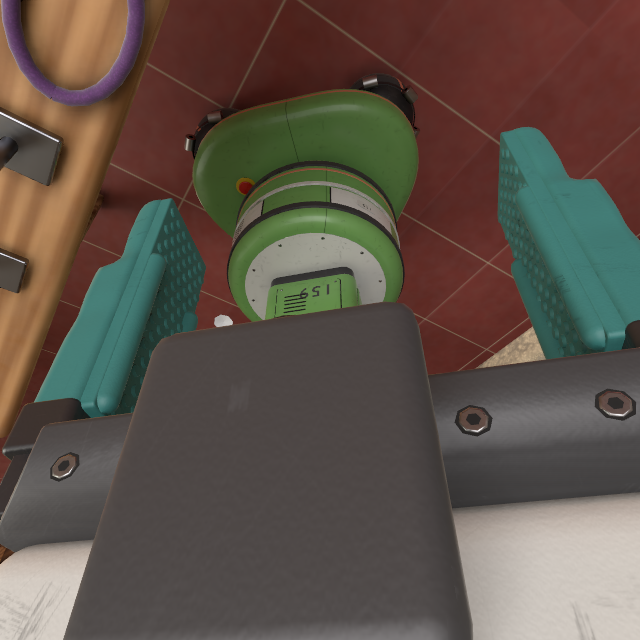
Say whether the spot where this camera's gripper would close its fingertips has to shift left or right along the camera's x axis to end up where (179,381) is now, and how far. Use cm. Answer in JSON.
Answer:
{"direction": "left", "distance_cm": 2.0}

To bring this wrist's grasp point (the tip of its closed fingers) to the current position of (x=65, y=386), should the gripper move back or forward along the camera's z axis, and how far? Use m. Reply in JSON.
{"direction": "back", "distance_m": 0.051}

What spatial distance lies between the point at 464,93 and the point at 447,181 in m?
0.25

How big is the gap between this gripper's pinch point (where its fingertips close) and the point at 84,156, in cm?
55.0

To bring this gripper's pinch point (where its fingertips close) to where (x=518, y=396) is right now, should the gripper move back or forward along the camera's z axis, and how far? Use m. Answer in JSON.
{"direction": "back", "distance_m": 0.085}

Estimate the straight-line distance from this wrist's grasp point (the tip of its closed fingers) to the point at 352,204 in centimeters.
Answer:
91.0

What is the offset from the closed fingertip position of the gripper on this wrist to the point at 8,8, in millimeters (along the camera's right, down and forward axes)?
(-297, -257, 321)

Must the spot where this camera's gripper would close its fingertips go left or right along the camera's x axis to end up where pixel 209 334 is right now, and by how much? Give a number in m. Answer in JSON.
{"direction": "left", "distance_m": 0.018}

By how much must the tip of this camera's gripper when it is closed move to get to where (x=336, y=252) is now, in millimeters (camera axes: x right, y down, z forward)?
(29, -105, 896)

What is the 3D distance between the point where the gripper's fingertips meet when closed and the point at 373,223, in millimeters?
902

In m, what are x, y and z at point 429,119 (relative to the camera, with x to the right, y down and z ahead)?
(0.293, -0.536, 1.359)

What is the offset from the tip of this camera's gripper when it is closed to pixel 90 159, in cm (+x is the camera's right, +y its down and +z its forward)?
(-27.7, -15.6, 44.8)

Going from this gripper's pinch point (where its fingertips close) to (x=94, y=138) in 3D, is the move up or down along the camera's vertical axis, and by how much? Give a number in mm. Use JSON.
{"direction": "up", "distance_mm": 174}

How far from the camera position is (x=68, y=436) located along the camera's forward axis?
8.2 cm

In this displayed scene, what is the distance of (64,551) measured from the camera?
68mm

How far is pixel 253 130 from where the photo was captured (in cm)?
111.6

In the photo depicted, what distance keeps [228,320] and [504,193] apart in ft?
0.34

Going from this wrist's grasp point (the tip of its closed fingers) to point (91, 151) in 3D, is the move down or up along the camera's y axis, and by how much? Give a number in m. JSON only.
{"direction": "up", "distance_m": 0.163}

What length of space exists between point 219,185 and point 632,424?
122.9cm

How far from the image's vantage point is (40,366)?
2118 millimetres
